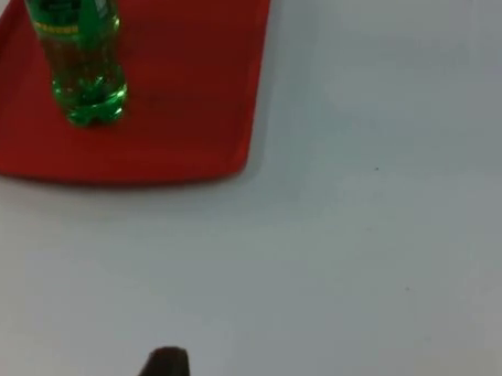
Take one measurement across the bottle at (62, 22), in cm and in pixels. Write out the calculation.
Real size ≈ 6.4 cm
Edge pixels: (33, 27), (117, 13)
Size in the image = √((117 - 33)² + (27 - 13)²) = 85 px
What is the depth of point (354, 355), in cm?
42.3
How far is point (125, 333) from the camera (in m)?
0.441
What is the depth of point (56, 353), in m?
0.433
